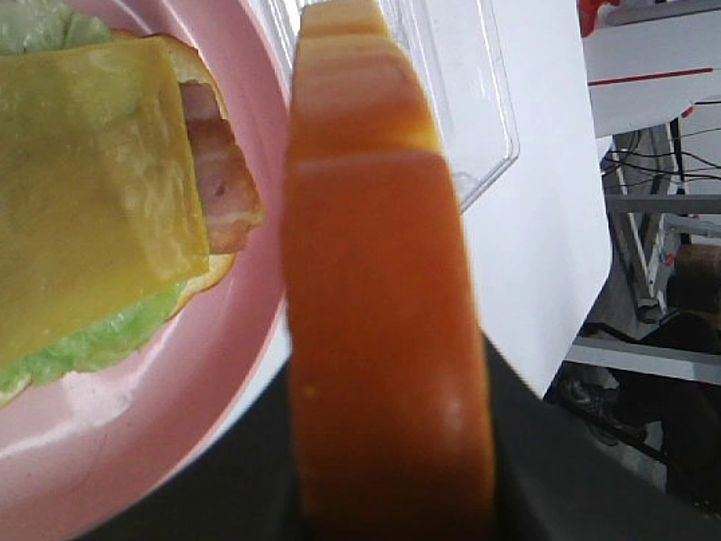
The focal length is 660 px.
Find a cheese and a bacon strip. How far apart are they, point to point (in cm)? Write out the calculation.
Cheese: pixel (83, 213), depth ≈ 20.0 cm
Bacon strip: pixel (225, 182), depth ≈ 24.6 cm
Offset in the image plane ≈ 3.3 cm
Depth offset = 24.6 - 20.0 = 4.6 cm
Total distance = √(offset in the image plane² + depth offset²) = √(3.3² + 4.6²) = 5.7 cm
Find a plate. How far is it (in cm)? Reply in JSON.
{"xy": [83, 443], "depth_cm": 22.4}
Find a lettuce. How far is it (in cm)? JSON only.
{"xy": [20, 22], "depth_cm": 19.3}
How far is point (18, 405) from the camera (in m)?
0.210
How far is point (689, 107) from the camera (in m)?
1.721
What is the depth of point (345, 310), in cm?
6.4
